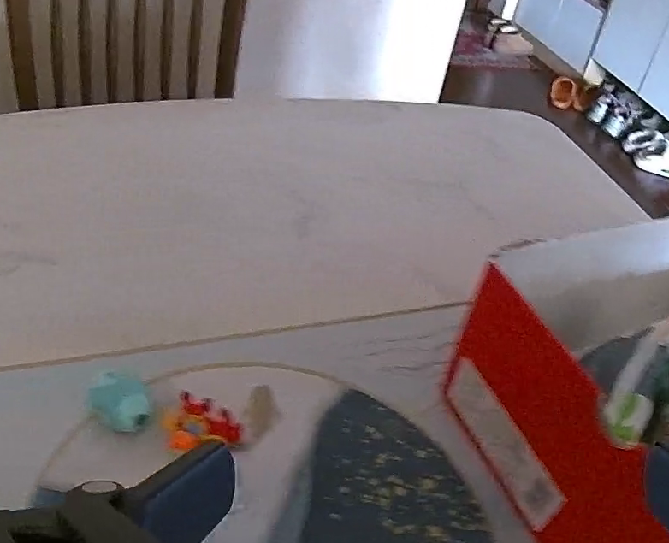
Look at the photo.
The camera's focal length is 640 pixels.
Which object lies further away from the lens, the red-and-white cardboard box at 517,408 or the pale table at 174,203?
pale table

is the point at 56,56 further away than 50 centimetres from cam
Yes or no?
yes

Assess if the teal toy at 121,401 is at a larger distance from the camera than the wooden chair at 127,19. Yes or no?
no

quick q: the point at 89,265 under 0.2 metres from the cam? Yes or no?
no

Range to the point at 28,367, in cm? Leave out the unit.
36.1

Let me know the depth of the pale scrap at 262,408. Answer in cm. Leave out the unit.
36.6

